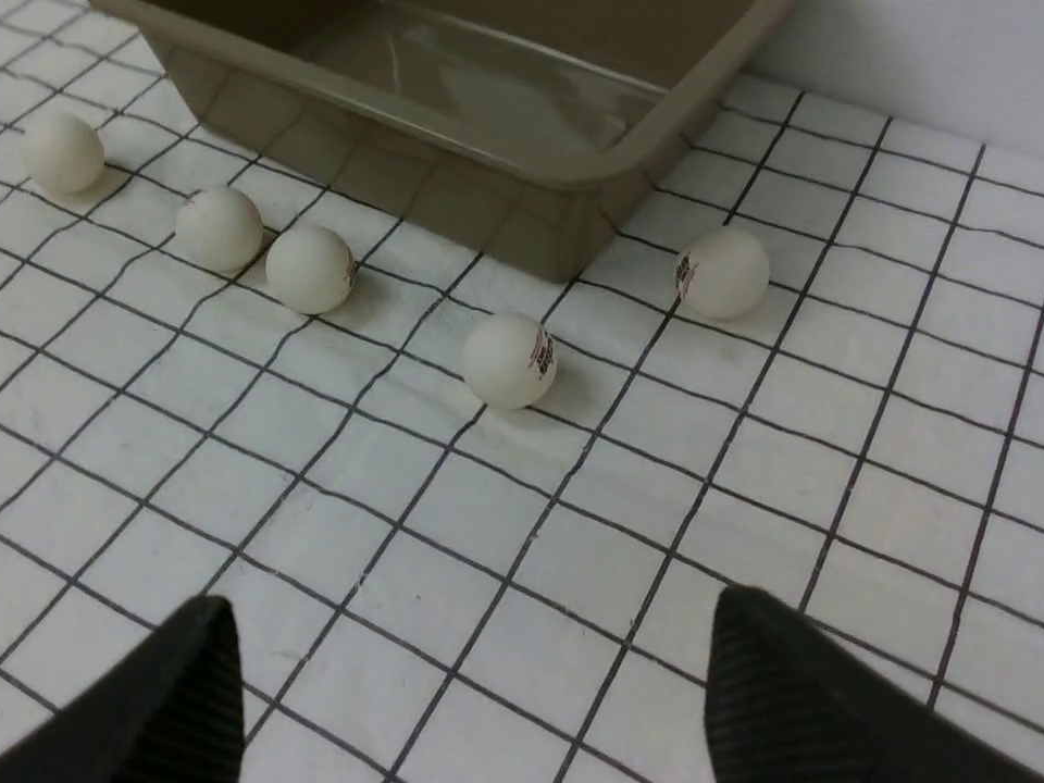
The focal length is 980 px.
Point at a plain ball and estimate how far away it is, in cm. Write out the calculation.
Location: (510, 349)
Edge pixels: (508, 313), (508, 409)
Apparent span = 409 − 313 = 96 px
Physical span ≈ 3.9 cm
Distance from the camera = focal length × physical span ÷ apparent span = 980 × 3.9 ÷ 96 = 39.8 cm
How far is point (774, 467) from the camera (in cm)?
39.2
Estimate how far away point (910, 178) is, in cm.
50.0
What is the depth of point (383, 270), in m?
0.473
